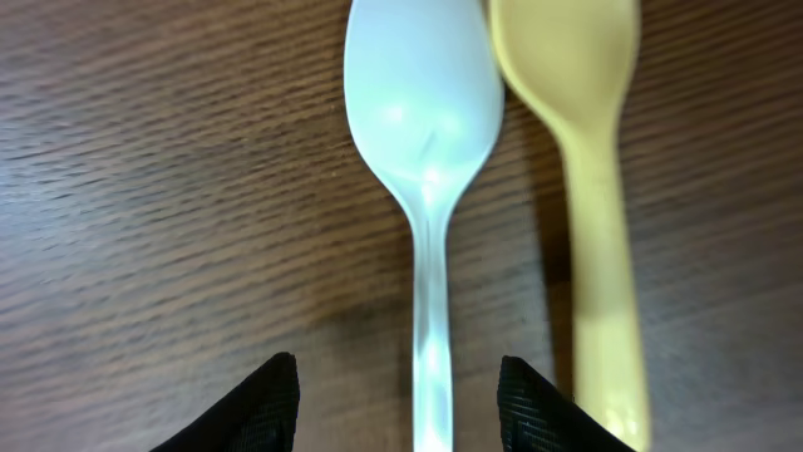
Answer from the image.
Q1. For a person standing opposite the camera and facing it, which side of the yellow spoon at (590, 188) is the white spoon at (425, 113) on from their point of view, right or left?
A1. Right

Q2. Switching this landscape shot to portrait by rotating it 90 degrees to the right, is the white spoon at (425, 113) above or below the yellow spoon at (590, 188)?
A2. Above

